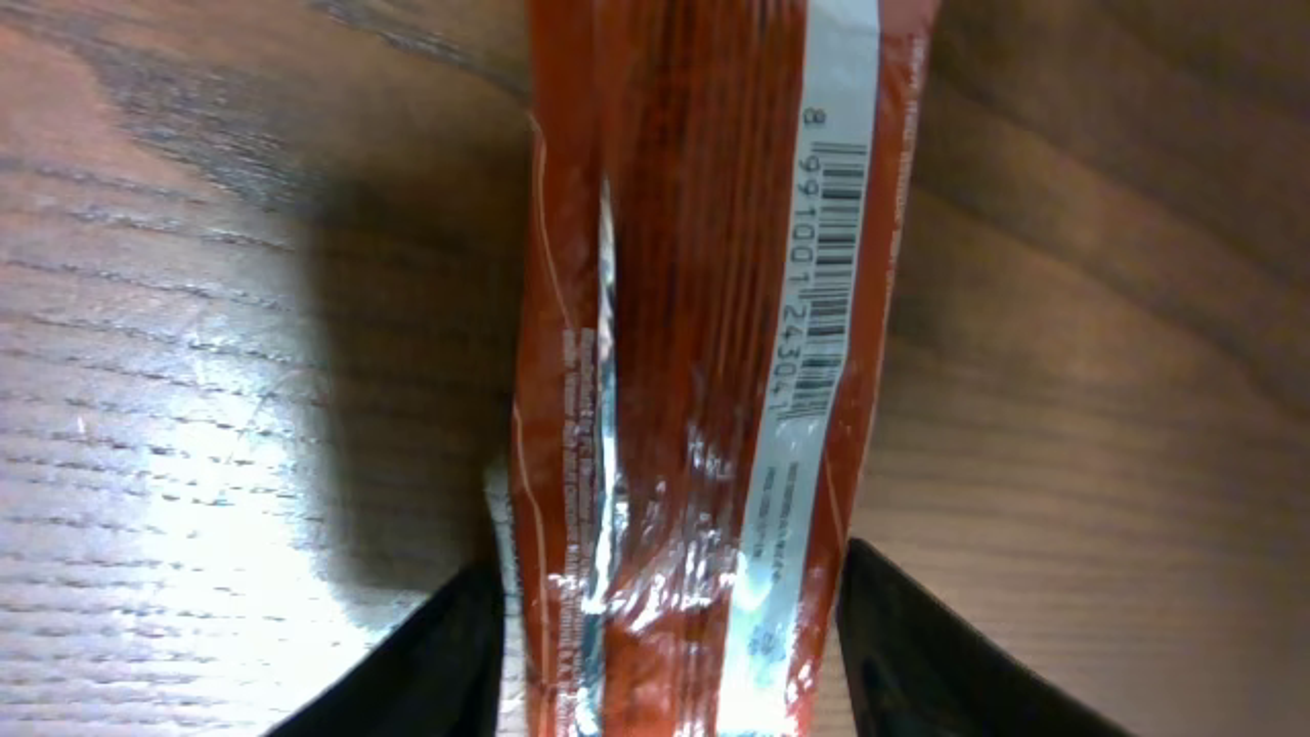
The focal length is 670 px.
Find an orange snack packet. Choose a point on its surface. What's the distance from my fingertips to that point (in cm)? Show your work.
Where the fingertips would meet: pixel (647, 609), depth ≈ 9.5 cm
Orange snack packet: pixel (725, 109), depth ≈ 6.9 cm
Ahead = object depth - fingertip depth = 6.9 - 9.5 = -2.6 cm
Right of the fingertips ≈ 0.8 cm
Down from the fingertips ≈ -6.1 cm
Straight-line distance = √(ahead² + right² + down²) = √((-2.6)² + 0.8² + (-6.1)²) = 6.7 cm
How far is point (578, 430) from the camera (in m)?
0.078
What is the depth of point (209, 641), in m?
0.091
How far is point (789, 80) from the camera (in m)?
0.069
